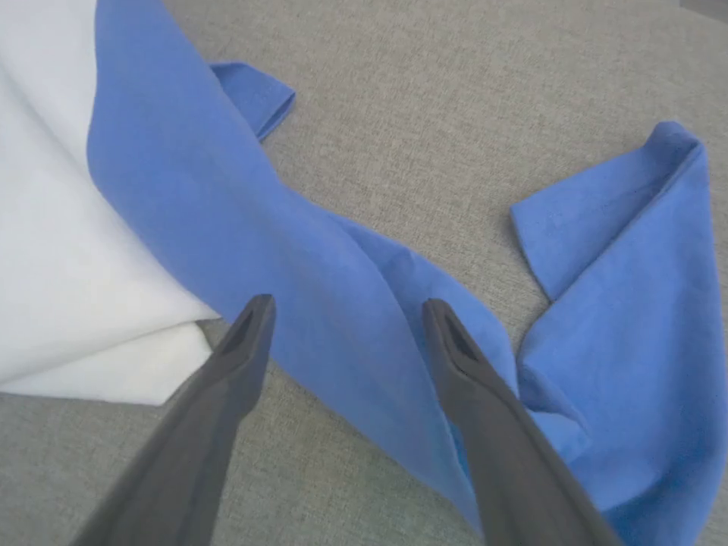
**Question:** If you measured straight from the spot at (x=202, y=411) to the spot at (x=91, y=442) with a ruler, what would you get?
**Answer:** Roughly 112 millimeters

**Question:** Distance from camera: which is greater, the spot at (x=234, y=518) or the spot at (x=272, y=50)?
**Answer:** The spot at (x=272, y=50)

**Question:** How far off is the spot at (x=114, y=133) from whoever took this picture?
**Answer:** Roughly 130 millimeters

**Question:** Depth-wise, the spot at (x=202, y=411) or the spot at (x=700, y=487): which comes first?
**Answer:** The spot at (x=202, y=411)

